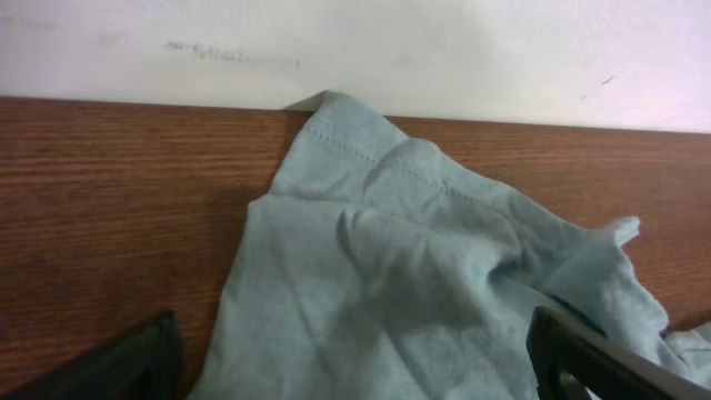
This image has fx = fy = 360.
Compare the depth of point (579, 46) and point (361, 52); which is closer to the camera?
point (361, 52)
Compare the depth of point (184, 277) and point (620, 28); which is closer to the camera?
point (184, 277)
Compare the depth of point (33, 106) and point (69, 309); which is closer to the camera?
point (69, 309)
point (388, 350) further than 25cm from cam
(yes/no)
no
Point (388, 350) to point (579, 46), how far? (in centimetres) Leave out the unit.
15.2
